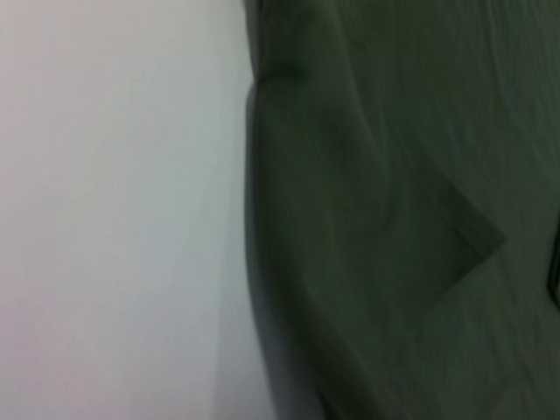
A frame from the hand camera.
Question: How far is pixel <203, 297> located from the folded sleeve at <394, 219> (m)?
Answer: about 0.119 metres

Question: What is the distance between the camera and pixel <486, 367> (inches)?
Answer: about 12.1 inches

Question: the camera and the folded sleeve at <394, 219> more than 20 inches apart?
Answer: no

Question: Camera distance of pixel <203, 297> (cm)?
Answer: about 17.6 centimetres

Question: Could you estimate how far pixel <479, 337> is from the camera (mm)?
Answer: about 307 millimetres

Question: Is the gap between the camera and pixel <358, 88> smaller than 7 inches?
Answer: no

